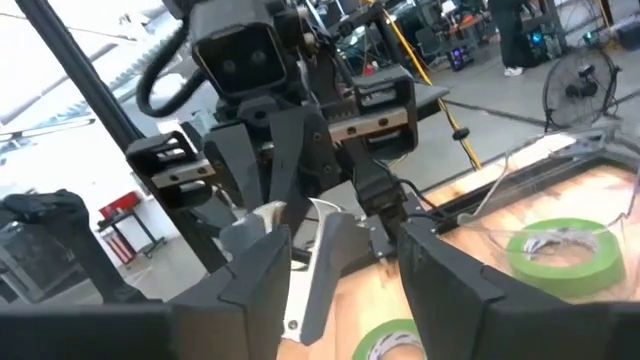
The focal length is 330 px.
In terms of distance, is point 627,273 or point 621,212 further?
point 621,212

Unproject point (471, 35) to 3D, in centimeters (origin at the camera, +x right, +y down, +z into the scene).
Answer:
(254.6, -241.3, 529.8)

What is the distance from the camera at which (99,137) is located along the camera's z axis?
16.187 feet

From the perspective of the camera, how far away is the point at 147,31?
170.51 inches

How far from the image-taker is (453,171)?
2.804m

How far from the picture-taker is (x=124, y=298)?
697 mm

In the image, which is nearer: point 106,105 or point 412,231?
point 412,231

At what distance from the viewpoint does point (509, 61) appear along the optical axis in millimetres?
4365

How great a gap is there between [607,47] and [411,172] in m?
2.575

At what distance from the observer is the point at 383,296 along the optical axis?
54.2 cm

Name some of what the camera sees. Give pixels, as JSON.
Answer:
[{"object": "remover", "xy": [320, 254]}]

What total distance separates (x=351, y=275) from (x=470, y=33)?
588.4 cm

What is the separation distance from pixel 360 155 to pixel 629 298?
1.302 feet

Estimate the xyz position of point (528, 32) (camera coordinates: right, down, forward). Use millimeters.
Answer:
(2738, -1935, 4153)

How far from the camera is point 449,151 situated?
321.4 cm

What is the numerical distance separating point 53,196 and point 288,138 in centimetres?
69.3

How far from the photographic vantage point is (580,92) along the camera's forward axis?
2182 millimetres

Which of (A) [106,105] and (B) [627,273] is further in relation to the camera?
(A) [106,105]
